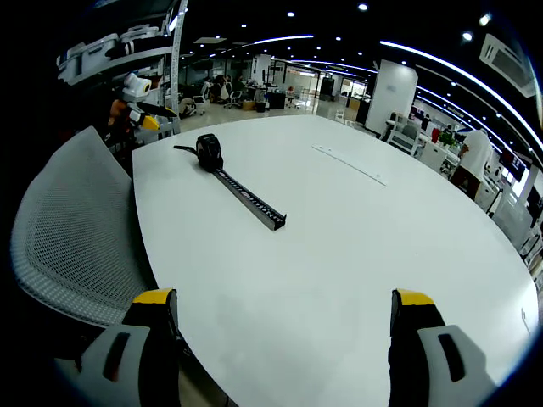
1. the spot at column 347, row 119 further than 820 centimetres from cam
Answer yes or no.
No.
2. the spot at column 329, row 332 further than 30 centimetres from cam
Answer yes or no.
No.
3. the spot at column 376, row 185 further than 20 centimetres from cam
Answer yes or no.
Yes.
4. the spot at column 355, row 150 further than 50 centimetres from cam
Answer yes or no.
Yes.
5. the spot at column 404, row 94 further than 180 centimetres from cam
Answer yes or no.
Yes.
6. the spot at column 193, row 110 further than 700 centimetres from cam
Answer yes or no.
No.
